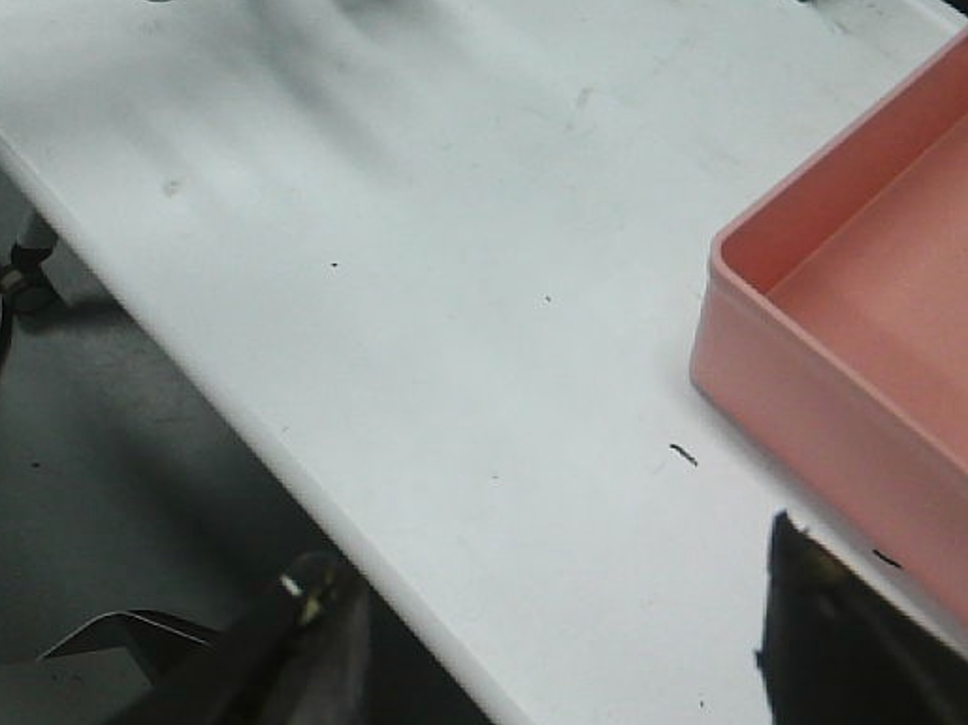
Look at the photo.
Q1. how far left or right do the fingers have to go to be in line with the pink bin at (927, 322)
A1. Right by 18.6 cm.

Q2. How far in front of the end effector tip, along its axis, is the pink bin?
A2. About 34.5 cm.

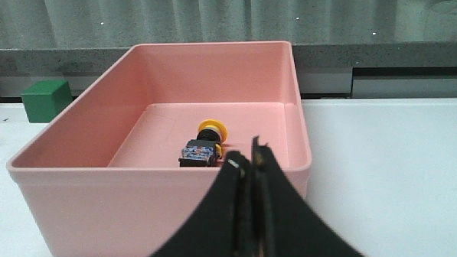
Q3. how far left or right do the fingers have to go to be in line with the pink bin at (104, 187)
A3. Left by 11.1 cm.

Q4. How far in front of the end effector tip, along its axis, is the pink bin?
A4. About 14.6 cm.

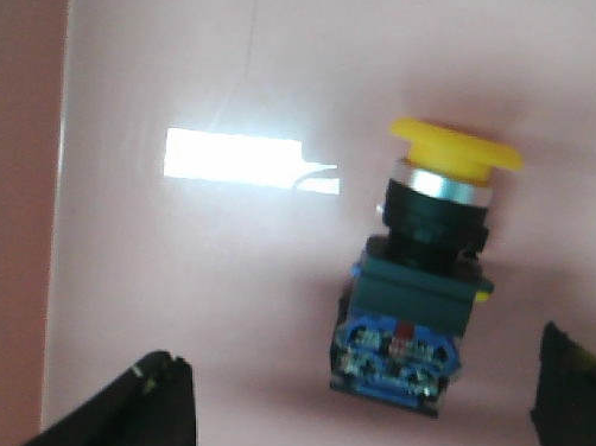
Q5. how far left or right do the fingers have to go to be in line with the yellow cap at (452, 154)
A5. Right by 2.4 cm.

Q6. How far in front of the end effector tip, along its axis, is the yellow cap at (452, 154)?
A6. About 5.3 cm.

